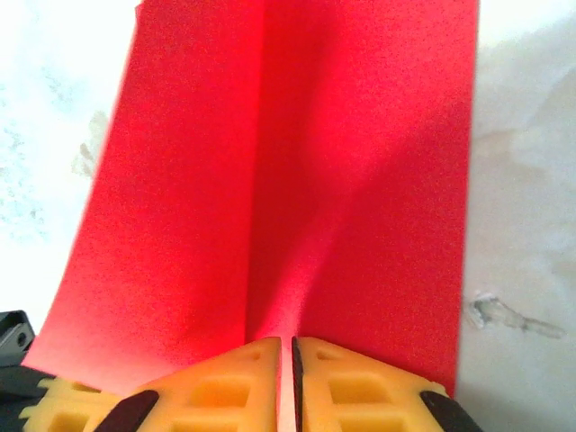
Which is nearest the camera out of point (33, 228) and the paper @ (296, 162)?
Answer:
the paper @ (296, 162)
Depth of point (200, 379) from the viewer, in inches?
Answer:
about 2.7 inches
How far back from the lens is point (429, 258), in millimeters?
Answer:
about 65 millimeters
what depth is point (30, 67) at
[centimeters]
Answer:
about 19.5 centimeters
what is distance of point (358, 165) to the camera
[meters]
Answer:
about 0.072 meters
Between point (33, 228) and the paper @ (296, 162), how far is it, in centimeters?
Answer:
about 27.5 centimeters
